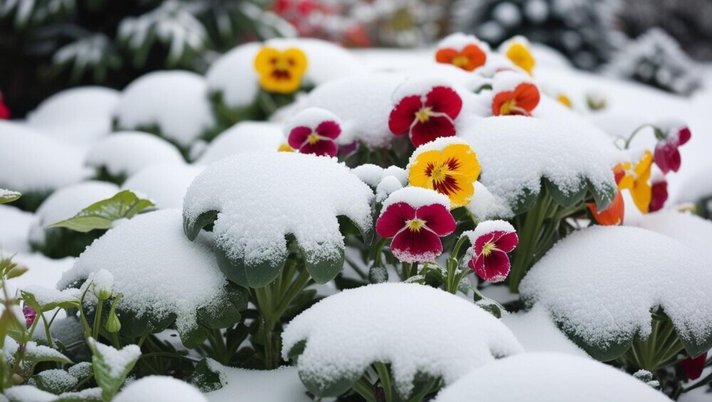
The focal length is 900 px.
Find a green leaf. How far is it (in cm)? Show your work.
Pixel: (105, 213)
Endpoints: (49, 227), (149, 201)
Size in the image = √((149 - 49)² + (227 - 201)²) = 103 px
Physical size ≈ 9.4 cm
Distance from the camera = focal length · physical size / size in the image = 900 · 9.4 / 103 = 82.1 cm
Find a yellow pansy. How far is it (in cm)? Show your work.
Pixel: (447, 172)
Endpoints: (409, 166), (477, 177)
Size in the image = √((477 - 409)² + (177 - 166)²) = 69 px
Physical size ≈ 5.6 cm
Distance from the camera = focal length · physical size / size in the image = 900 · 5.6 / 69 = 73.0 cm
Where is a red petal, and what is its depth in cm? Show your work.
Pixel: (416, 246)
Endpoints: (391, 245), (442, 246)
Size in the image = √((442 - 391)² + (246 - 245)²) = 51 px
Physical size ≈ 4.0 cm
Distance from the camera = focal length · physical size / size in the image = 900 · 4.0 / 51 = 70.6 cm
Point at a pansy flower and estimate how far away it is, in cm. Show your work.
Pixel: (415, 223)
Endpoints: (411, 187), (420, 262)
Size in the image = √((420 - 411)² + (262 - 187)²) = 76 px
Physical size ≈ 5.8 cm
Distance from the camera = focal length · physical size / size in the image = 900 · 5.8 / 76 = 68.7 cm
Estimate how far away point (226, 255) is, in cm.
68.2
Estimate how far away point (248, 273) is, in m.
0.666
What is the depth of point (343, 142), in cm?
85.2
